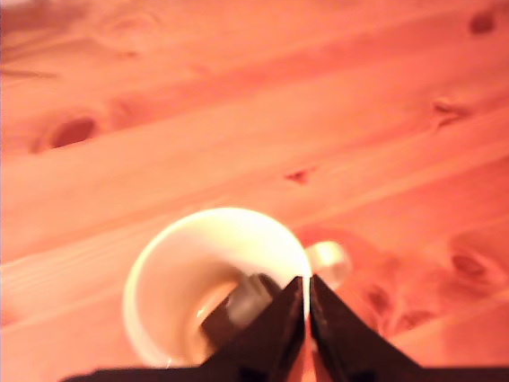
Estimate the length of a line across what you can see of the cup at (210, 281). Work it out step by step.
Actual size: about 8.3 cm
Edge pixels: (124, 321), (299, 242)
Size in pixels = sqrt((299 - 124)^2 + (321 - 242)^2) = 192 px
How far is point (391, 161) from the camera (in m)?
0.324
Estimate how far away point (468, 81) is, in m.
0.375
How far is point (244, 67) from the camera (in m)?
0.386
